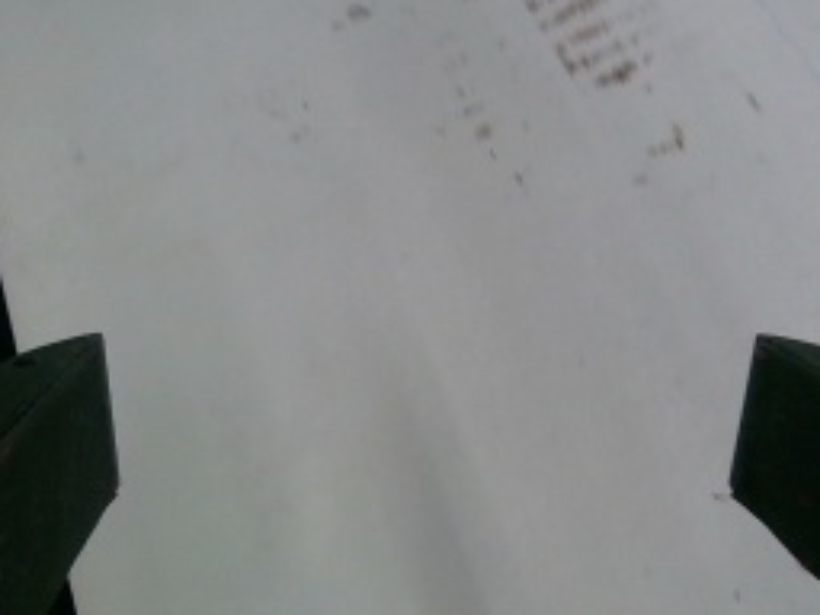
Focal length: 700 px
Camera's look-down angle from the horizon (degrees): 70
